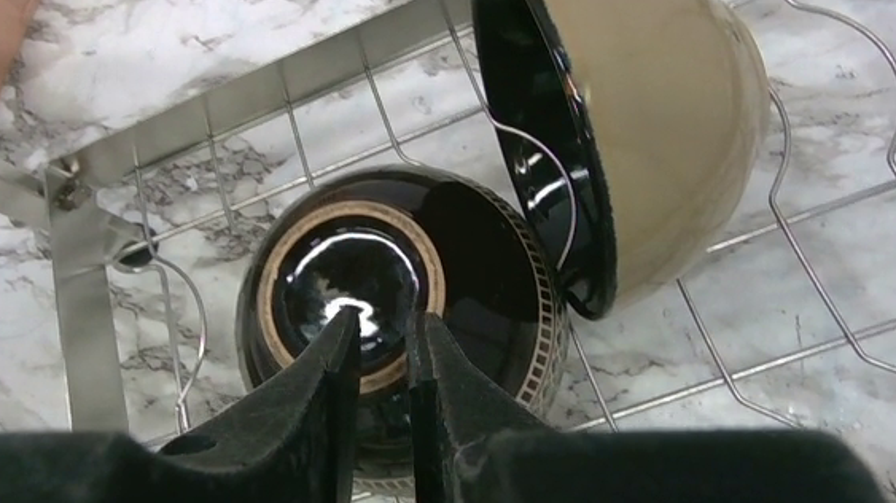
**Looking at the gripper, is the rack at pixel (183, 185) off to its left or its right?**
left

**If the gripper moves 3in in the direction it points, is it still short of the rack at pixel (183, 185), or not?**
yep

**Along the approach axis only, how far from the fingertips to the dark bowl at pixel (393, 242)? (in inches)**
1.1in

